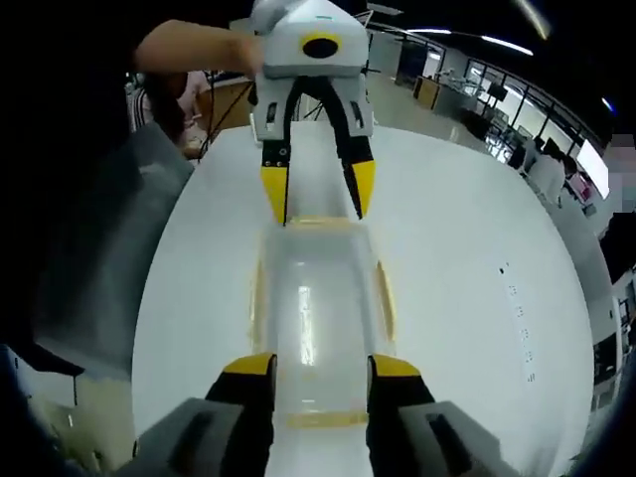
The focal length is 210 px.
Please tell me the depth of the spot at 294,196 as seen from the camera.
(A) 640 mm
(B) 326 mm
(B) 326 mm
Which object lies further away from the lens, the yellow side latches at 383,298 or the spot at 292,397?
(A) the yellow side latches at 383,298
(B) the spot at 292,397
(A) the yellow side latches at 383,298
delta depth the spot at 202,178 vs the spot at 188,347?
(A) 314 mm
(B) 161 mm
(B) 161 mm
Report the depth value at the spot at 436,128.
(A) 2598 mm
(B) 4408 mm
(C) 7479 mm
(A) 2598 mm
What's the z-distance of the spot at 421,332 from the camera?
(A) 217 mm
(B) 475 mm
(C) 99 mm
(A) 217 mm
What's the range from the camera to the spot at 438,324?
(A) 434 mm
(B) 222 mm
(B) 222 mm
